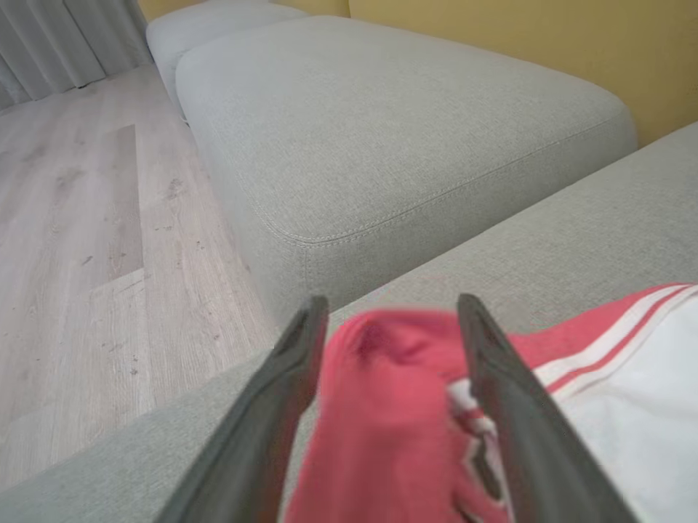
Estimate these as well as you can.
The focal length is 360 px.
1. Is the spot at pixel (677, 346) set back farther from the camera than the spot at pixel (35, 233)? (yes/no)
No
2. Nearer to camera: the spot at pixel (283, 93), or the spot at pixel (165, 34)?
spot at pixel (283, 93)
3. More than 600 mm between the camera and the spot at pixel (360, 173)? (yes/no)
No
